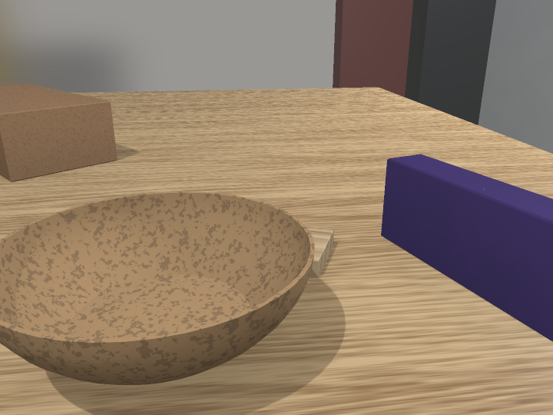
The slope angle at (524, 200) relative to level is 0°.
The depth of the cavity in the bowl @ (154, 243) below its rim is 3.1 cm.
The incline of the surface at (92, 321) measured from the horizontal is 0°.
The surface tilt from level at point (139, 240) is 49°.
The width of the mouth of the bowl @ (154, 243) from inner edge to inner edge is 11.2 cm.
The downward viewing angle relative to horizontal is 21°.
